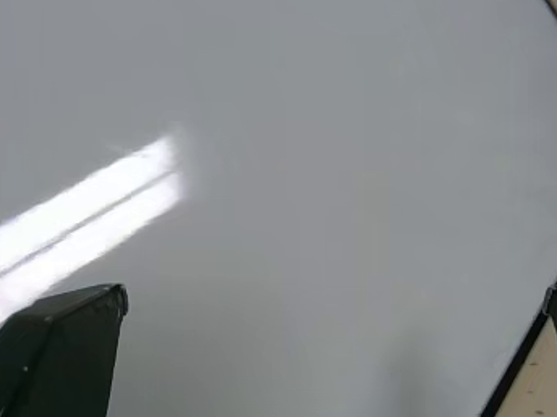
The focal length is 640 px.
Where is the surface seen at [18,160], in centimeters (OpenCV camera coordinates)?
(-5.2, -0.9, 12.8)

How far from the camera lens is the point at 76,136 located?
137 millimetres

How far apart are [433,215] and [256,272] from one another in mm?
70

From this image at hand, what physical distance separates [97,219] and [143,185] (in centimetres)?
1.4

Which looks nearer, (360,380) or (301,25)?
(360,380)

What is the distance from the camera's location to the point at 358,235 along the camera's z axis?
17.3 cm

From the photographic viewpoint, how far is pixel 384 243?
177mm

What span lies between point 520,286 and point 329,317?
3.26 inches

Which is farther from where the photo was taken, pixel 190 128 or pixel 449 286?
pixel 449 286

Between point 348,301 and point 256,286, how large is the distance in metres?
0.028

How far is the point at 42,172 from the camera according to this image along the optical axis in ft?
0.426

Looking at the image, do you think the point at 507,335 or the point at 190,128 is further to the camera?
the point at 507,335

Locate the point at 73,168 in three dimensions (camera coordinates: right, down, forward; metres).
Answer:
(-0.042, -0.008, 0.133)

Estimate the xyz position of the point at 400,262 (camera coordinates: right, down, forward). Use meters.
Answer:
(0.034, 0.015, 0.178)

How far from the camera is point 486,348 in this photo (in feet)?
0.608

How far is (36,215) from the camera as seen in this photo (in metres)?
0.125

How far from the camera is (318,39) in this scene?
195 millimetres

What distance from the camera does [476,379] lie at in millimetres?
178

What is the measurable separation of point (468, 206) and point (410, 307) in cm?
5.0

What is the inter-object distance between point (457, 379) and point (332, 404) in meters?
0.045

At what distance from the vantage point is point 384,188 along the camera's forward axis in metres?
0.186
